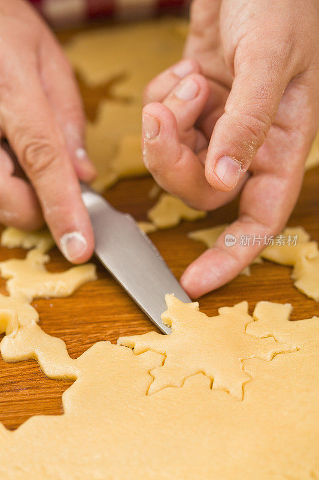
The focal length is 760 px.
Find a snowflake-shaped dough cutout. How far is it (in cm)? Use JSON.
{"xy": [205, 346], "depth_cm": 30.0}
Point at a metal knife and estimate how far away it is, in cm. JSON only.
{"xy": [131, 257], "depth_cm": 33.5}
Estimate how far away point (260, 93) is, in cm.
29.9
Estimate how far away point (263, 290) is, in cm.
33.5
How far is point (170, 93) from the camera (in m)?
0.352
